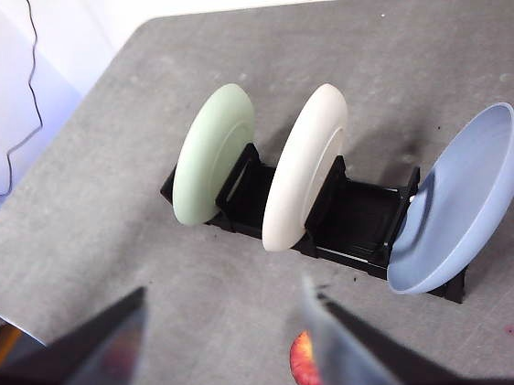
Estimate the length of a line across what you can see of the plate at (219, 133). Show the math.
Physical size ~ 18.2 cm
Opposite edges: (179, 220), (243, 89)
Size in pixels = sqrt((243 - 179)**2 + (220 - 89)**2) = 146 px
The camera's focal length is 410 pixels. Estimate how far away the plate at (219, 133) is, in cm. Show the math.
Distance from the camera = focal length * physical size / size in pixels = 410 * 18.2 / 146 = 51.1 cm
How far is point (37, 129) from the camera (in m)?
1.340
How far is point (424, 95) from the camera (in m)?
0.588
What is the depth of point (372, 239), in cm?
50.6
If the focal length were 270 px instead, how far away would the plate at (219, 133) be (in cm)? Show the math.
Distance from the camera = focal length * physical size / size in pixels = 270 * 18.2 / 146 = 33.7 cm
